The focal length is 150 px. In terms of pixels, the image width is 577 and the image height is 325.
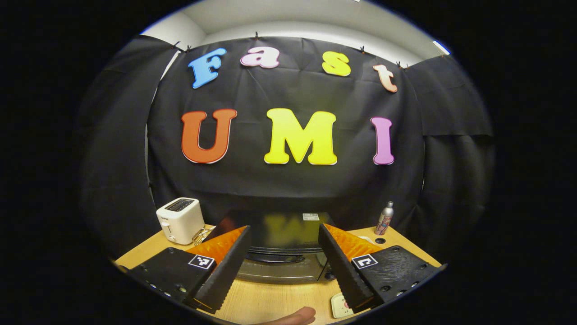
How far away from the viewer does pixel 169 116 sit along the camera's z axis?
503 millimetres

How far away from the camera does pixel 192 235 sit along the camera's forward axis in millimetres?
381

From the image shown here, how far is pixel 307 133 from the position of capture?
58.9cm

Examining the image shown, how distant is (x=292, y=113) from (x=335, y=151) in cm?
26.5

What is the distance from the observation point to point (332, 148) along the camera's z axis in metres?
0.593

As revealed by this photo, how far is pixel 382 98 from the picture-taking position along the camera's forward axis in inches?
23.79

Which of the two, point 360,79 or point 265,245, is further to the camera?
point 360,79

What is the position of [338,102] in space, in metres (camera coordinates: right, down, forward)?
(0.252, -0.354, 0.612)

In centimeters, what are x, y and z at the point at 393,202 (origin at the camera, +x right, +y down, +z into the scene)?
(59.7, 23.4, 61.8)

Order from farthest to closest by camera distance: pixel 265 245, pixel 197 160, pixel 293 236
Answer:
pixel 197 160 → pixel 293 236 → pixel 265 245

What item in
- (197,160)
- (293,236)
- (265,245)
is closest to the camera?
(265,245)

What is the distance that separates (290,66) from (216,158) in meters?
0.638

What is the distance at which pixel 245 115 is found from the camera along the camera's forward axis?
576mm

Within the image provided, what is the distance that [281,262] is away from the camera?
0.192 metres

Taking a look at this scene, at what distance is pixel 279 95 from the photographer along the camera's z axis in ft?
1.942

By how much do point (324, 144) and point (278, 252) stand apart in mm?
501

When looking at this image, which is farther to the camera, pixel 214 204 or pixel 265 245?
pixel 214 204

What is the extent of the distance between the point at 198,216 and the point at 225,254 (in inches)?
20.14

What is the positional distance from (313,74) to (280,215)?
74.1 cm

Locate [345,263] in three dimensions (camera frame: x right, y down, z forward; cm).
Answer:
(3.7, 7.0, 6.5)

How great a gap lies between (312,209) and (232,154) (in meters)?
0.430

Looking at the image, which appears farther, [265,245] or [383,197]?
[383,197]

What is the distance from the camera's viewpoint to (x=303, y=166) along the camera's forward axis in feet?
1.905
